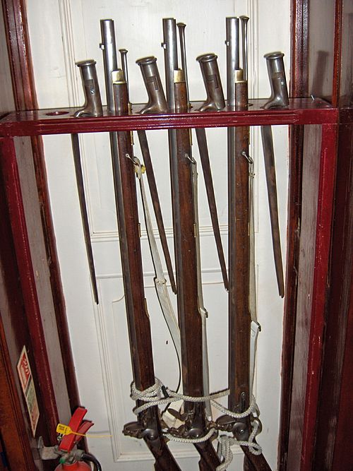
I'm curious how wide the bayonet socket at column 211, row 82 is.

Just about 3 cm.

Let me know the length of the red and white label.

I'd say 19 cm.

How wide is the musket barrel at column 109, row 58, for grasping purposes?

Looks like 3 cm.

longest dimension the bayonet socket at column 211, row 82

close to 11 cm

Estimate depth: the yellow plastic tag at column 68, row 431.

It's roughly 182 cm from the lens.

